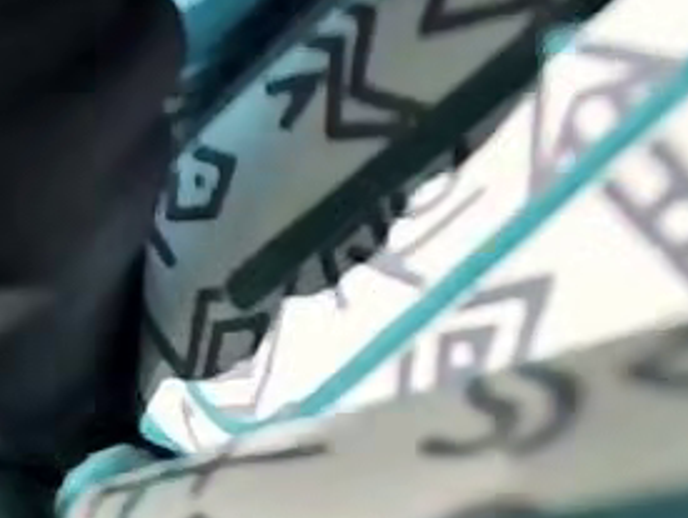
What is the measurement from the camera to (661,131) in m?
0.092

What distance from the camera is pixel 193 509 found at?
0.241 feet

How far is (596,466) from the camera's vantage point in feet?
0.193

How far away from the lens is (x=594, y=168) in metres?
0.082

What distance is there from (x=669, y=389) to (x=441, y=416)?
0.018 m

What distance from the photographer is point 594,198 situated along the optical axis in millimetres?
80

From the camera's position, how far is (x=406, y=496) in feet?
0.210

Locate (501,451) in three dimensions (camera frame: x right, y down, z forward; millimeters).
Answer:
(13, 16, 63)

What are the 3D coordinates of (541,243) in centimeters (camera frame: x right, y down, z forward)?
(2.0, -0.1, 8.1)

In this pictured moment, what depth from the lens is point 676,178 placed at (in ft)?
0.242

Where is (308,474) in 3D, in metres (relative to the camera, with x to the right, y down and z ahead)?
(-0.003, 0.020, 0.070)

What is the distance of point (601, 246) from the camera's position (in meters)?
0.077

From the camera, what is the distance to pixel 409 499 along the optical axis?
64 millimetres
